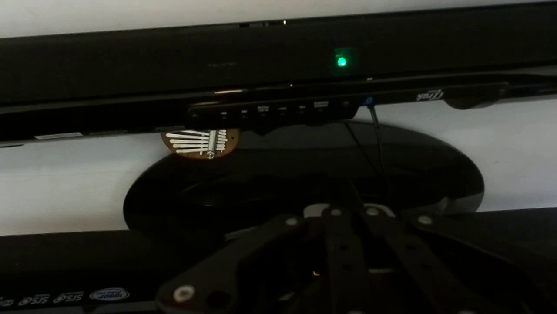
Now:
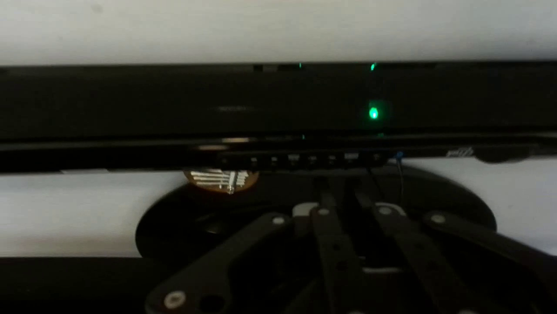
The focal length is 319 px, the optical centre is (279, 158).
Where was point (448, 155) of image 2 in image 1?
[418, 99]
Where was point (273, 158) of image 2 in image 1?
[243, 111]
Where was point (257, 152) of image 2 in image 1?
[227, 105]
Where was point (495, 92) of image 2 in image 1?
[463, 35]
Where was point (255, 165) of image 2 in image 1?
[226, 118]
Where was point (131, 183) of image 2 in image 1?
[115, 158]
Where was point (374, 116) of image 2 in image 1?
[342, 63]
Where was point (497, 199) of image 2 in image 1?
[482, 156]
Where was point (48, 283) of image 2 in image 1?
[38, 256]
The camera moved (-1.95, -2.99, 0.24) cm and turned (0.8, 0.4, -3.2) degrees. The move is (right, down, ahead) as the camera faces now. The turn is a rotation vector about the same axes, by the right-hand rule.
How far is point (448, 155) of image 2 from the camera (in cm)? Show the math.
Same point in image 1: (418, 99)
Lens distortion: small
With the camera's turn undone = (418, 99) rotated by (-0.8, -0.4, 3.2) degrees = (418, 112)
Disparity in y = 112 - 155 = -43 px
Pixels from centre = 112 - 158 = -46 px
Depth = (focal length * move down - pixels from centre * move ahead) / disparity = (319 * (-2.99) - (-46) * 0.24) / (-43) = (-953.81 - (-11.04)) / (-43) = -942.77 / (-43) = 21.9 cm
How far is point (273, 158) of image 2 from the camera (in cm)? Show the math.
Same point in image 1: (243, 111)
Lens distortion: small
With the camera's turn undone = (243, 111) rotated by (-0.8, -0.4, 3.2) degrees = (243, 114)
Disparity in y = 114 - 158 = -44 px
Pixels from centre = 114 - 158 = -44 px
Depth = (focal length * move down - pixels from centre * move ahead) / disparity = (319 * (-2.99) - (-44) * 0.24) / (-44) = (-953.81 - (-10.56)) / (-44) = -943.25 / (-44) = 21.4 cm
